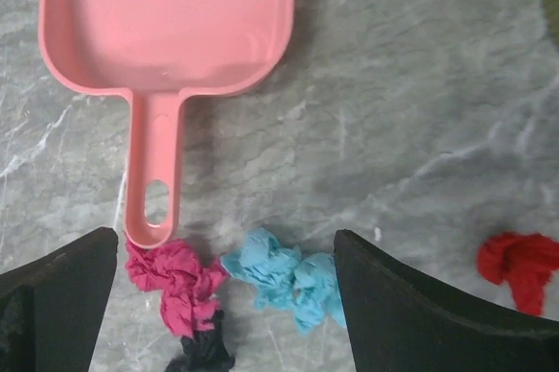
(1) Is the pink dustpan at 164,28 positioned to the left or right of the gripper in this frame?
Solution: Left.
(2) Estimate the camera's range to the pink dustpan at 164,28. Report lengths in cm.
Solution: 23.9cm.
